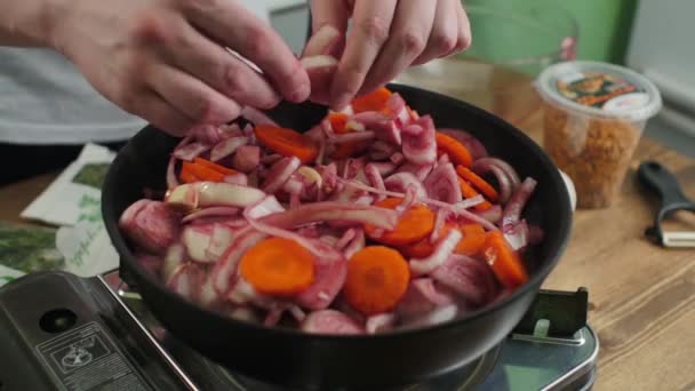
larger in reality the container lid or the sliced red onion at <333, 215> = the container lid
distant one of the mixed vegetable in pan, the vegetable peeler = the vegetable peeler
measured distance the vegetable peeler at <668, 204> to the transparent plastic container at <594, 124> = 3 in
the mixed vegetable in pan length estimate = 9 in
